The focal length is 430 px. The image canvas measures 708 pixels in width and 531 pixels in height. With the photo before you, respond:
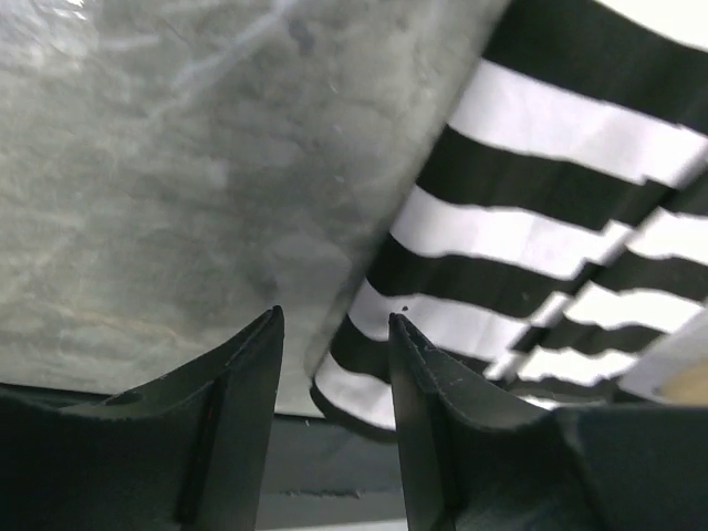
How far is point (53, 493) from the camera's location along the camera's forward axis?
1.65 inches

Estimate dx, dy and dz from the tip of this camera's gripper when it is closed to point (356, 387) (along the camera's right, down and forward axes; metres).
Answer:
(0.008, 0.029, 0.022)

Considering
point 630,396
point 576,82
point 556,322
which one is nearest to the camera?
point 576,82

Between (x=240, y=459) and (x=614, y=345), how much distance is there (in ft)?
0.625

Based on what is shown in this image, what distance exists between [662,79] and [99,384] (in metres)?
0.211

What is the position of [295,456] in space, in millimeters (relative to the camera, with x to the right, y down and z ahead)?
(-30, 100, 230)

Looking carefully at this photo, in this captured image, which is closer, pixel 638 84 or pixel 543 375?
pixel 638 84

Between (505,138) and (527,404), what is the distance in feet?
0.253

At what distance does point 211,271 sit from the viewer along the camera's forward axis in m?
0.138

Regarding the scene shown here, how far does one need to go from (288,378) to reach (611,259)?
143 mm

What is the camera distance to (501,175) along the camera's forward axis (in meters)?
0.129

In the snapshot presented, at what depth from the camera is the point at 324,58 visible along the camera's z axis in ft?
0.340

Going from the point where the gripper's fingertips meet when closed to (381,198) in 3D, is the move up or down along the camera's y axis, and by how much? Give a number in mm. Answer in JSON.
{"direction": "up", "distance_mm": 40}

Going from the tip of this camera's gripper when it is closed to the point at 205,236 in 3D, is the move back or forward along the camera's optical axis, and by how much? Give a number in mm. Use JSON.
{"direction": "back", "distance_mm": 21}

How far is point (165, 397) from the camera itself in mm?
74

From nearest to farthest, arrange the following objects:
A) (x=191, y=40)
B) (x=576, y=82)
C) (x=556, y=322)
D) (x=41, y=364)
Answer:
(x=191, y=40) < (x=576, y=82) < (x=41, y=364) < (x=556, y=322)

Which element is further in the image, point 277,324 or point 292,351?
point 292,351

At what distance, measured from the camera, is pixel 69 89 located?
0.307ft

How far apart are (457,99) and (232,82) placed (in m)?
0.061

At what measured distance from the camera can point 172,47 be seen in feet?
0.307

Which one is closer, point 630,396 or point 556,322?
point 556,322

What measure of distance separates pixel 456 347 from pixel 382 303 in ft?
0.115

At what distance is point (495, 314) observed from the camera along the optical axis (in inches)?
6.21

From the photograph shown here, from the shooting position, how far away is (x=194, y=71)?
0.098 meters

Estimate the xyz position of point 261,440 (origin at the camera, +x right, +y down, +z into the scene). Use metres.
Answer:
(-0.024, 0.046, 0.116)

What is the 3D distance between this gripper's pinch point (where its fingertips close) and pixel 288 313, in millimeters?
21

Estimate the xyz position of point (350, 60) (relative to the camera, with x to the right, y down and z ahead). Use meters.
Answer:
(-0.001, -0.051, 0.105)
